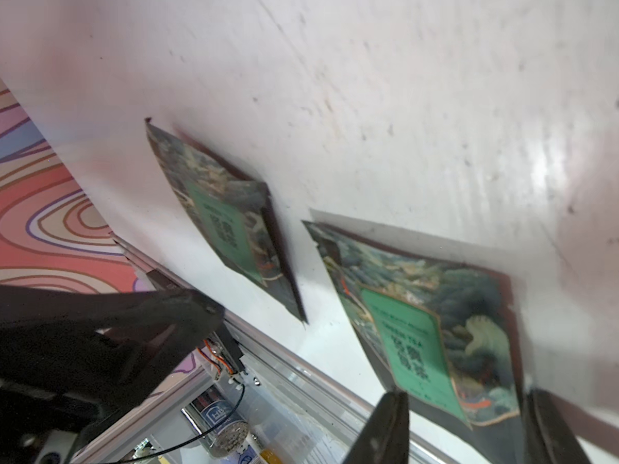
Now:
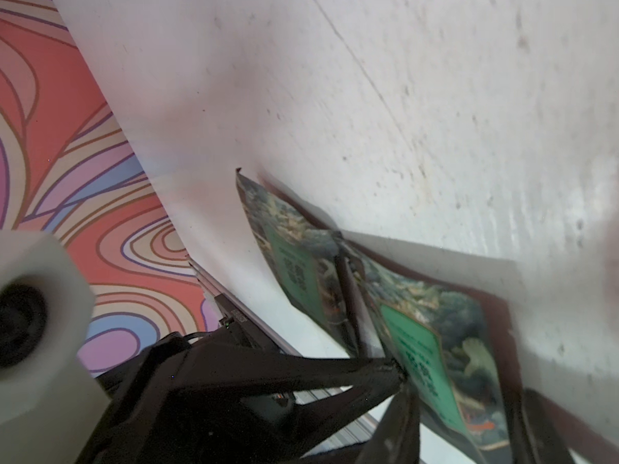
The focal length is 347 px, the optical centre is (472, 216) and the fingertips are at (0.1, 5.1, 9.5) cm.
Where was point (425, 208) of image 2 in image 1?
[336, 143]
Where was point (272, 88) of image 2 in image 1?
[171, 26]
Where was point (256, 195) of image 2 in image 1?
[171, 147]
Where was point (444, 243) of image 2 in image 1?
[357, 179]
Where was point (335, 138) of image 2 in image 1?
[242, 78]
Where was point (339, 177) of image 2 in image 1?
[253, 120]
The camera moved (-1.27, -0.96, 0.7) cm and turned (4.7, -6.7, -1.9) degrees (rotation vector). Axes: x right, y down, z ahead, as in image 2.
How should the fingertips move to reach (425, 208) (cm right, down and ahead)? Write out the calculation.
Match in image 1: (336, 143)
Lens distortion: small
With the camera's turn undone = (336, 143) rotated by (-4.7, 6.7, 1.9) degrees = (384, 171)
Shift in x = 384 − 425 = -41 px
Pixels from centre = 384 − 472 = -88 px
Depth = (focal length × move right − pixels from centre × move ahead) / shift = (347 × (-1.27) − (-88) × 0.7) / (-41) = (-440.69 − (-61.6)) / (-41) = -379.09 / (-41) = 9.2 cm
Right of the camera = (x − centre x) × depth / focal length = (425 − 472) × 9.2 / 347 = -1.2 cm
Down from the camera = (y − centre y) × depth / focal length = (208 − 216) × 9.2 / 347 = -0.2 cm
Offset = (right, down, depth) − fingertips = (-1.2, -0.2, 9.2) − (0.1, 5.1, 9.5) = (-1.3, -5.3, -0.3) cm
Would closing now pinch that exact spot? no
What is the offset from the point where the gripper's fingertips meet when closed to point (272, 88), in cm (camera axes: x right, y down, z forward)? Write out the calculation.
Match in image 1: (171, 26)
Lens distortion: small
With the camera's turn undone = (171, 26) rotated by (-4.7, 6.7, 1.9) degrees = (250, 67)
Shift in x = 250 − 272 = -22 px
Pixels from centre = 250 − 472 = -222 px
Depth = (focal length × move right − pixels from centre × move ahead) / shift = (347 × (-1.27) − (-222) × 0.7) / (-22) = (-440.69 − (-155.4)) / (-22) = -285.29 / (-22) = 13.0 cm
Right of the camera ≈ -7.5 cm
Down from the camera ≈ -4.5 cm
Offset = (right, down, depth) − fingertips = (-7.5, -4.5, 13.0) − (0.1, 5.1, 9.5) = (-7.6, -9.6, 3.5) cm
Would closing now pinch that exact spot? no
